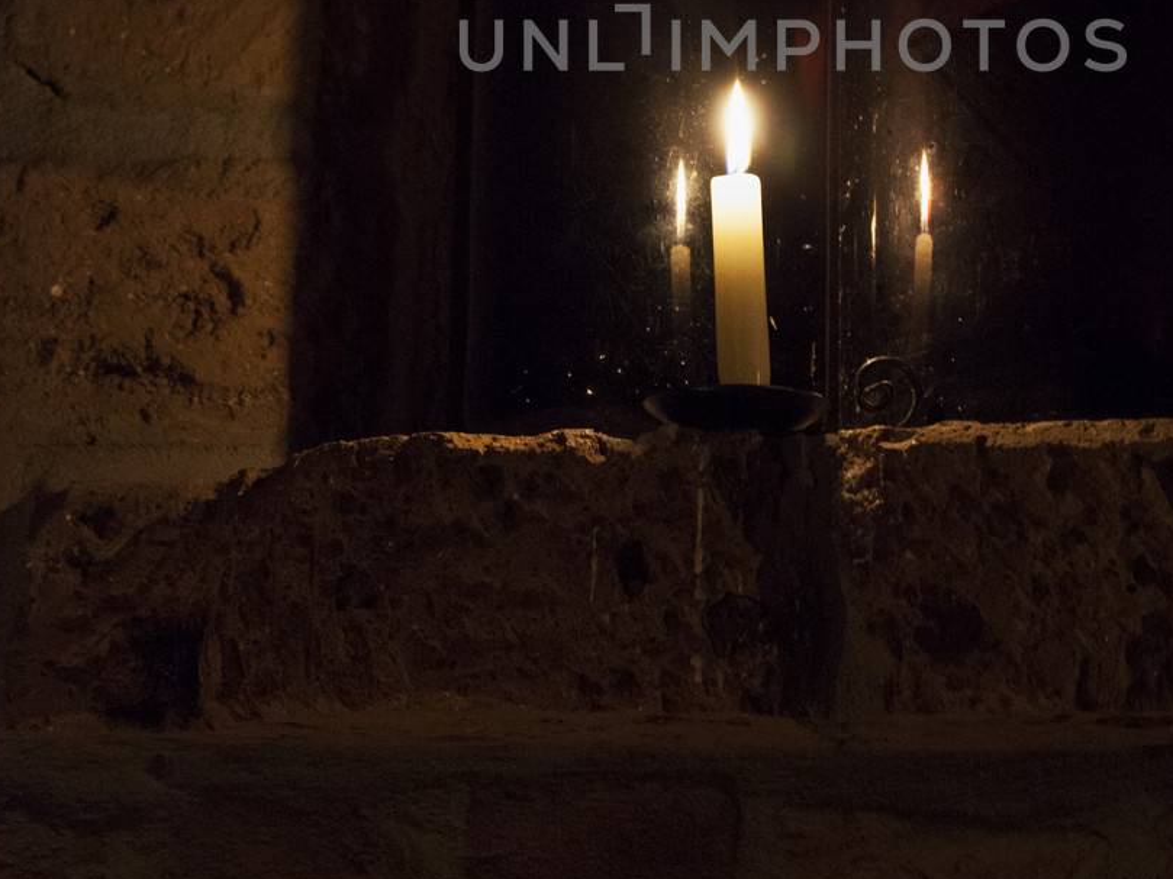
The lit candle at x=740, y=254 appears at a camera distance of 1.43 m.
Seen from the camera, the spot at pixel x=86, y=573 lies at a depth of 1.50 m.
Seen from the camera, the spot at pixel x=257, y=512 lies at a depth of 1.48 m.
